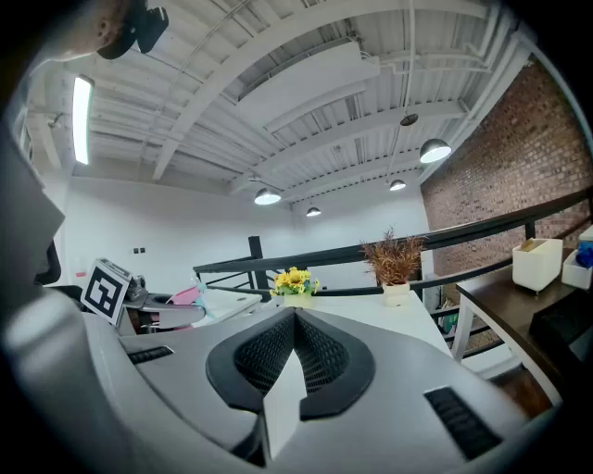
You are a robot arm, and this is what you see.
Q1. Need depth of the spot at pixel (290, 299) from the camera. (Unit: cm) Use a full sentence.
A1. The camera is separated from the spot at pixel (290, 299) by 55.6 centimetres.

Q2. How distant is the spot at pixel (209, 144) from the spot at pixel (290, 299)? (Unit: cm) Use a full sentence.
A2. A straight line from the spot at pixel (290, 299) to the spot at pixel (209, 144) would be 304.0 centimetres long.

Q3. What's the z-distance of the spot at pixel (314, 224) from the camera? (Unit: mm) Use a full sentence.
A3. From where the picture was taken, the spot at pixel (314, 224) is about 6177 millimetres away.

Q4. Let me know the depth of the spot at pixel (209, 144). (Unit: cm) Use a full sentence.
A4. Relative to the camera, the spot at pixel (209, 144) sits at a depth of 214.2 centimetres.

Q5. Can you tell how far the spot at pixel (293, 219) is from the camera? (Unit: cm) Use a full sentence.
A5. In camera coordinates, the spot at pixel (293, 219) has a depth of 635.9 centimetres.

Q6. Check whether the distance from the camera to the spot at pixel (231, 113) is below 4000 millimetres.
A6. Yes.

